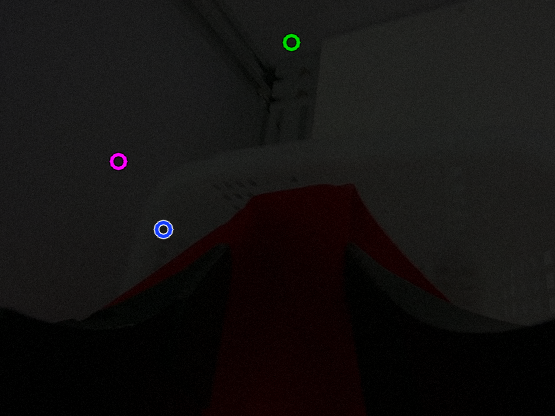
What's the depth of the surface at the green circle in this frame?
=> 376 mm
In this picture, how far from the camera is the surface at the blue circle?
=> 248 mm
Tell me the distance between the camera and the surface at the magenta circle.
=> 259 mm
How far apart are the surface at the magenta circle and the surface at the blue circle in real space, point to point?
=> 66 mm
